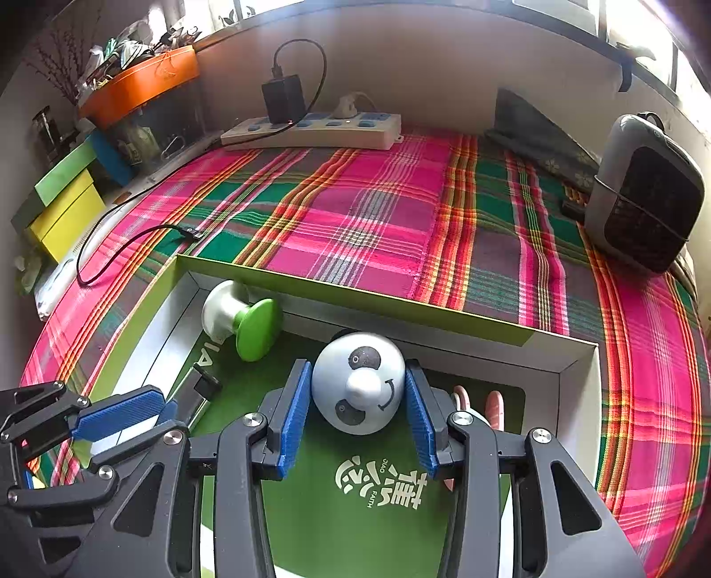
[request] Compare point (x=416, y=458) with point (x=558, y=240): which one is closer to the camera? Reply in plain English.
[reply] Closer: point (x=416, y=458)
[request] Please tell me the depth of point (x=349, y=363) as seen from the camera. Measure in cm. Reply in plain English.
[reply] Close to 10.7 centimetres.
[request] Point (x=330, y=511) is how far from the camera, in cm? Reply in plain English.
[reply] Roughly 9.3 centimetres.
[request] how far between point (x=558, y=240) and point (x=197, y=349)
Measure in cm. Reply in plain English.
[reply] Just about 28.1 centimetres.
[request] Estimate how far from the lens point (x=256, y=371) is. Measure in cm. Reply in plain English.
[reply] Maybe 13.5 centimetres.
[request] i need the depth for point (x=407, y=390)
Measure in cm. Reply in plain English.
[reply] Somewhere near 10.4 centimetres.
